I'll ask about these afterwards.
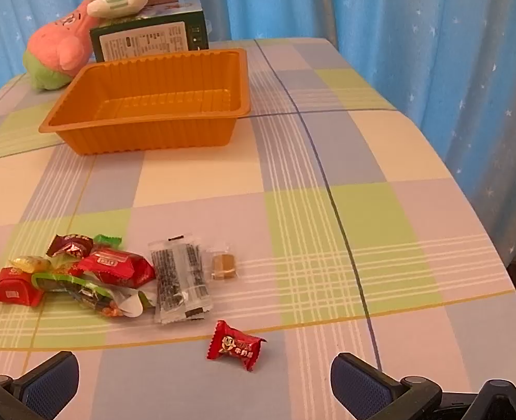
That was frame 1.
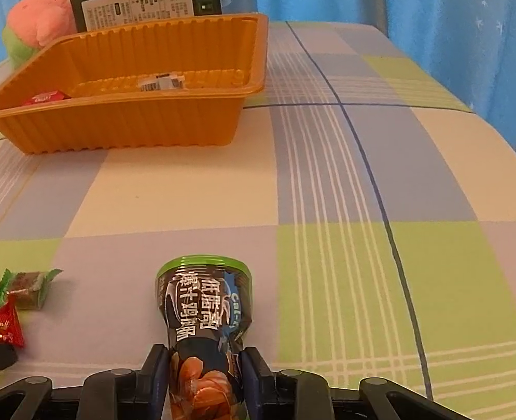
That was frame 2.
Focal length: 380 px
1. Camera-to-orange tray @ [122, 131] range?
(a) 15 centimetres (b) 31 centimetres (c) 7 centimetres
(b) 31 centimetres
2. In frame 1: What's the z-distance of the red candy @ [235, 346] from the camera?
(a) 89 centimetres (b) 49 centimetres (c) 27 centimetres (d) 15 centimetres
(c) 27 centimetres
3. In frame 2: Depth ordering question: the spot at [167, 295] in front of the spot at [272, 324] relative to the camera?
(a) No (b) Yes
(b) Yes
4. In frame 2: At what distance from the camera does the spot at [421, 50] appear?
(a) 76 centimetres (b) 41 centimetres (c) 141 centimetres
(a) 76 centimetres
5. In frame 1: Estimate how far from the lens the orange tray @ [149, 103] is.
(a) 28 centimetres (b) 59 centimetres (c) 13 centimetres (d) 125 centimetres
(b) 59 centimetres
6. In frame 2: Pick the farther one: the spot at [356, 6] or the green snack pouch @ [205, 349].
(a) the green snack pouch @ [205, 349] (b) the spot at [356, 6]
(b) the spot at [356, 6]
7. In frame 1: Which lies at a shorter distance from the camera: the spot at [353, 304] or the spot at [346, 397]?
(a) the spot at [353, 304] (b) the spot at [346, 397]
(b) the spot at [346, 397]
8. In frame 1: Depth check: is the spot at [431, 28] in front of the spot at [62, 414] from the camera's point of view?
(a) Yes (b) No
(b) No
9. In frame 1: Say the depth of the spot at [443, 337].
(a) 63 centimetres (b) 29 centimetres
(b) 29 centimetres
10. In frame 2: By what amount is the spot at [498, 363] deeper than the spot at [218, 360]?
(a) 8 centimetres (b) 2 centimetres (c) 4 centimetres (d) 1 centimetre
(c) 4 centimetres
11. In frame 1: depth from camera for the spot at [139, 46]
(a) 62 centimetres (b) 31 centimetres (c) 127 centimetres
(a) 62 centimetres
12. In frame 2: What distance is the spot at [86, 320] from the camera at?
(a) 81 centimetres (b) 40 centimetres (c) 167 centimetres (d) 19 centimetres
(d) 19 centimetres
